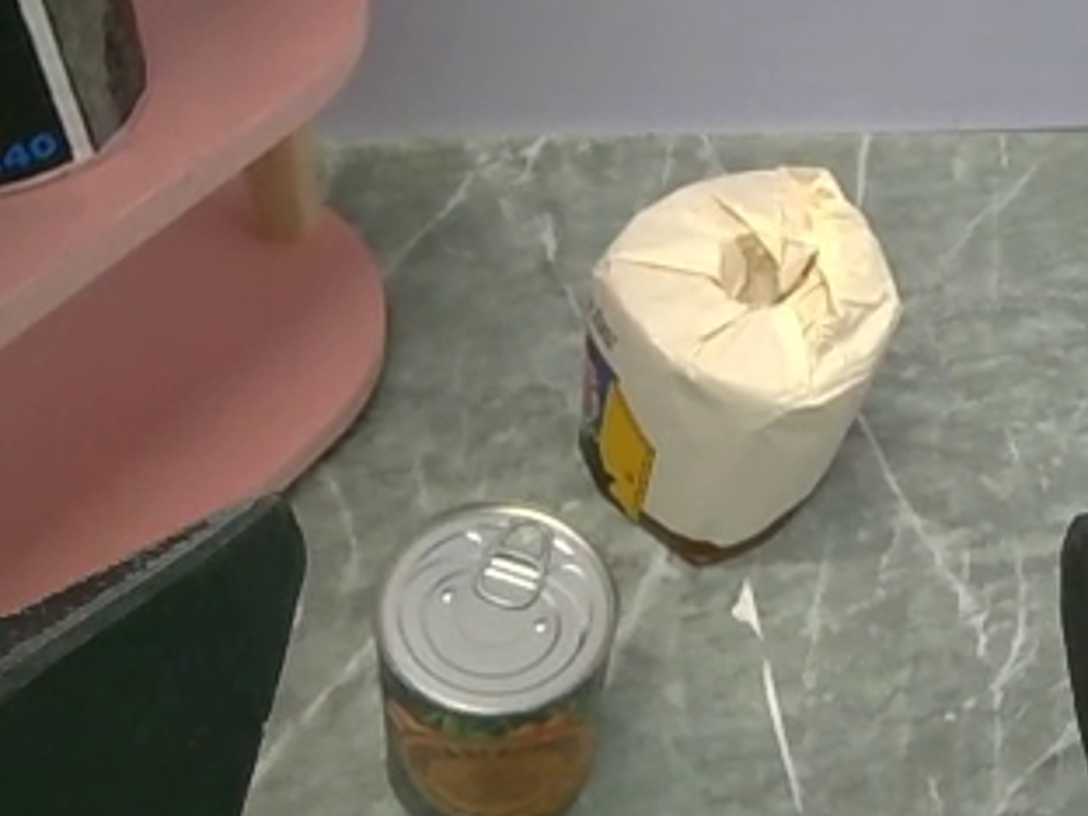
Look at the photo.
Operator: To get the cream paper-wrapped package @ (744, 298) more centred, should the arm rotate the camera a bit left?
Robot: No
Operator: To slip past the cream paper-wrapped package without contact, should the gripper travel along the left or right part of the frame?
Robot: Left
